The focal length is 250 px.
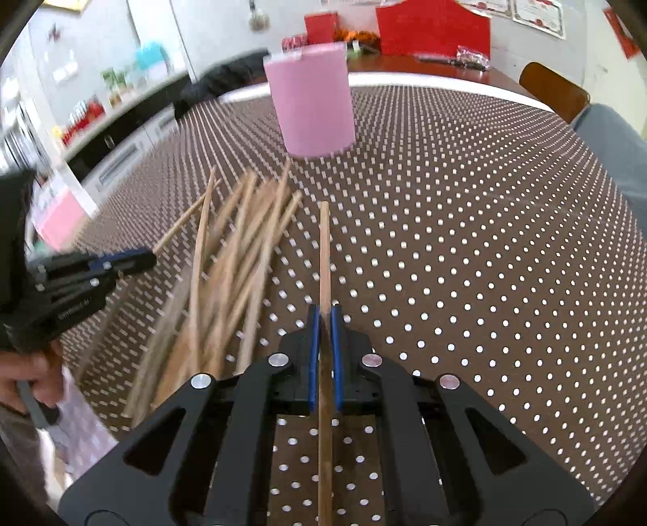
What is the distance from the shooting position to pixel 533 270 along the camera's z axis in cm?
12.7

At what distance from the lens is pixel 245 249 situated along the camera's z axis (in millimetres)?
179

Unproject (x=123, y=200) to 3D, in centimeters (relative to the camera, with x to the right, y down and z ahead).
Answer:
(-32.2, -7.8, 29.9)

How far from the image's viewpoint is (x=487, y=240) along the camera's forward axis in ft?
0.491

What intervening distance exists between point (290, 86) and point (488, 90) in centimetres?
43.4

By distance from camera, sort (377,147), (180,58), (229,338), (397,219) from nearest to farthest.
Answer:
(229,338)
(397,219)
(377,147)
(180,58)

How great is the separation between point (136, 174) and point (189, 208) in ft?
0.833

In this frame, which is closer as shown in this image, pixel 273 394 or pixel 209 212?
pixel 273 394

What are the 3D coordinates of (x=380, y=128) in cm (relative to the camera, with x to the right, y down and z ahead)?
(6.7, -14.4, 26.9)

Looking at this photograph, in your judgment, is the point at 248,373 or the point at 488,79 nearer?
the point at 248,373

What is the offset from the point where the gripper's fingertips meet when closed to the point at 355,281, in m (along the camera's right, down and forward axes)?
(0.017, -0.017, 0.021)

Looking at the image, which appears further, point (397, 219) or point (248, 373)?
point (397, 219)

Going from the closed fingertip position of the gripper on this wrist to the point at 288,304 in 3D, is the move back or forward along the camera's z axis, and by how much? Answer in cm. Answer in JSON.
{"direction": "forward", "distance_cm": 1.9}

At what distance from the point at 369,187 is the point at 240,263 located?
0.393ft

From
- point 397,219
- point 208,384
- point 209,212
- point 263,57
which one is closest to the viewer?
point 208,384

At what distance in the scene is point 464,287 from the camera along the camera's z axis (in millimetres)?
133

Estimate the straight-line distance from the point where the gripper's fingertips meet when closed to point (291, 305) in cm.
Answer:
2.9

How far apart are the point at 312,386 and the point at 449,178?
20.0cm

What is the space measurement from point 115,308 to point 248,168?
205 mm

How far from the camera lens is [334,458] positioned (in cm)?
8.8

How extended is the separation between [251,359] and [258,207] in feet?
0.416

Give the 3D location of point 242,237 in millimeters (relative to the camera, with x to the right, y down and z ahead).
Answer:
(-63, -9, 186)

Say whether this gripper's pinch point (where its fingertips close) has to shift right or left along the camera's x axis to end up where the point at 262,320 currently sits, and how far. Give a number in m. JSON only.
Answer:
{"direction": "left", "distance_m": 0.039}

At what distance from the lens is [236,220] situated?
206 millimetres

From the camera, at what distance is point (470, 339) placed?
0.372 ft

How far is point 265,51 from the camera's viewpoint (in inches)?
29.70

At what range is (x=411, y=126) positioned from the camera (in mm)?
264
